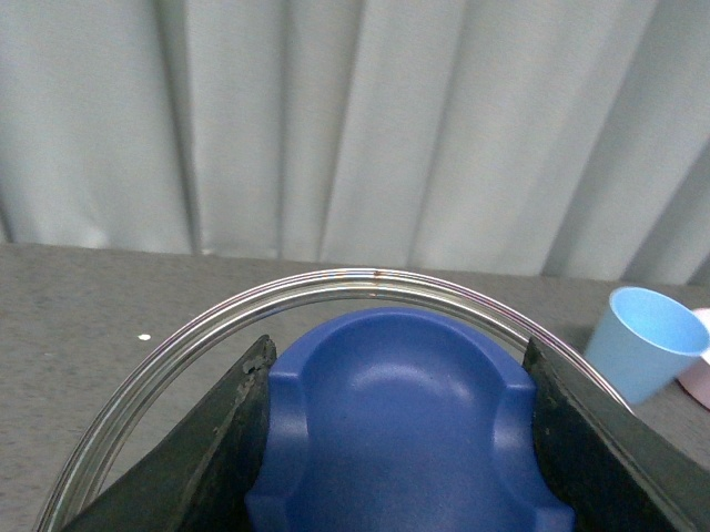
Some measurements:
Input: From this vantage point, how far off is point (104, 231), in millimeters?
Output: 443 mm
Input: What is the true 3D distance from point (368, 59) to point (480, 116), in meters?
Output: 0.121 m
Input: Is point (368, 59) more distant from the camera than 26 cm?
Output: yes
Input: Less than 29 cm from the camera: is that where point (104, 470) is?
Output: yes
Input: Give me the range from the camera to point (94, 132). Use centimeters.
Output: 37.7 cm
